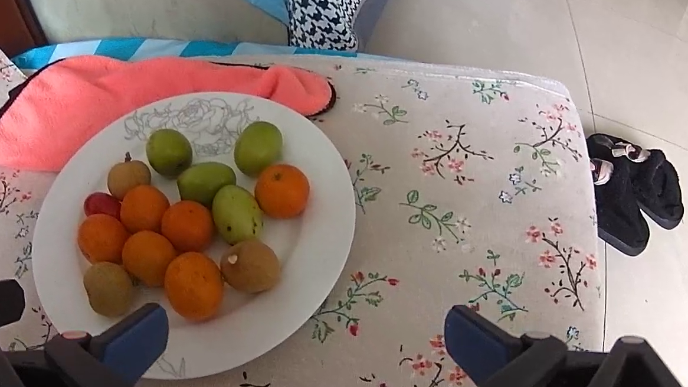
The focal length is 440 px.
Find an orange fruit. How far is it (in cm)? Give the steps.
Pixel: (192, 278)
Edges: (184, 253), (203, 319)
Size in the image = √((203 − 184)² + (319 − 253)²) = 69 px
True size ≈ 3.4 cm
Distance from the camera = focal length × true size ÷ size in the image = 440 × 3.4 ÷ 69 = 21.7 cm
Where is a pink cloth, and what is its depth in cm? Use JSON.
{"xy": [70, 100], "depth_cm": 31.4}
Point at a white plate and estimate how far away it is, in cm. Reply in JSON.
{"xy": [313, 244], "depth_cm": 24.2}
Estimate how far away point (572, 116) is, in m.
0.314
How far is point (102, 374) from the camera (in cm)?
7.0
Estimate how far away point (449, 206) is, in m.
0.266
